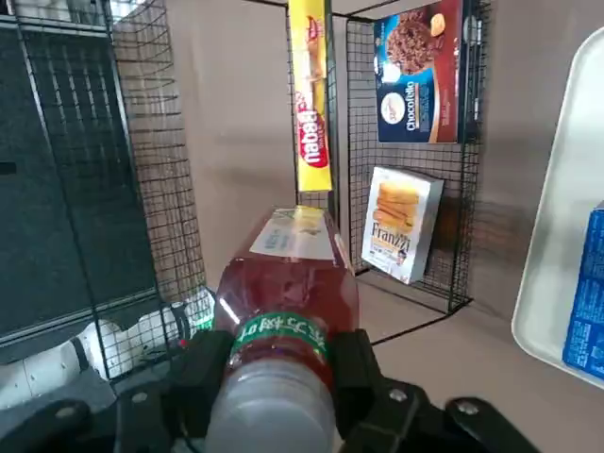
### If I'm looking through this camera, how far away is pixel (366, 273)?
670 mm

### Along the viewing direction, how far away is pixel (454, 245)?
525 mm

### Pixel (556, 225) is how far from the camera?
419 mm

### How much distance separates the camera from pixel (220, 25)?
858 mm

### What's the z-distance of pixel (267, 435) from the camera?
92 mm

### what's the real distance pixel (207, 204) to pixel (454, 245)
818 mm

